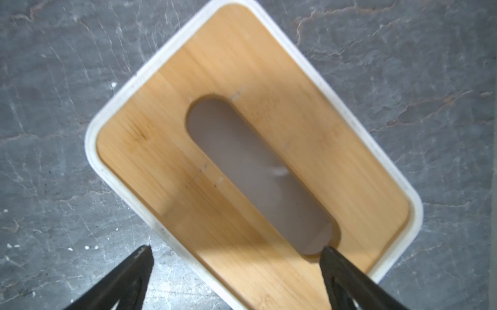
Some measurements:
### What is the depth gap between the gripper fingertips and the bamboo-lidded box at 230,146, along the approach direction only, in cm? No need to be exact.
Approximately 8 centimeters.

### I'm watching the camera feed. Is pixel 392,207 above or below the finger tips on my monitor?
Above.

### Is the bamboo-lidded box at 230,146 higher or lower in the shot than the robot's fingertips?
Higher.

